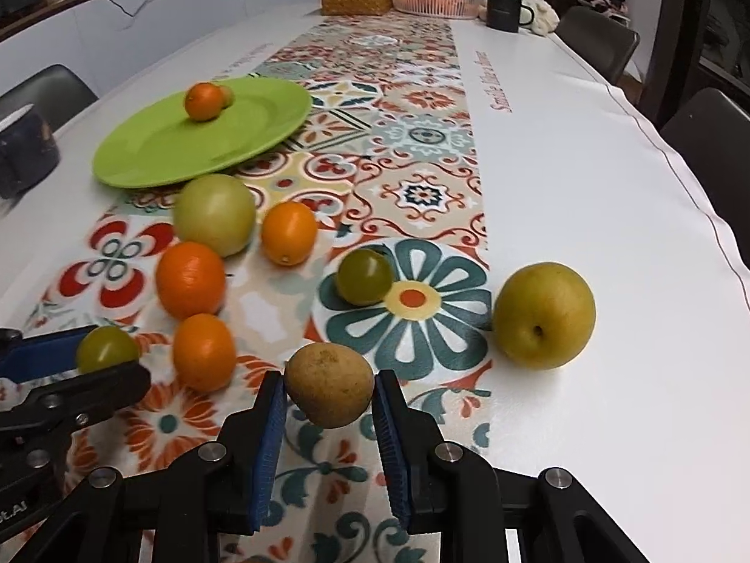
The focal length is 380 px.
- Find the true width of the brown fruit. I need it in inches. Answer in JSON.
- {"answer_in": 1.1}
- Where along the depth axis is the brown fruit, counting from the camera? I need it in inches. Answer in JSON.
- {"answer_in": 4.1}
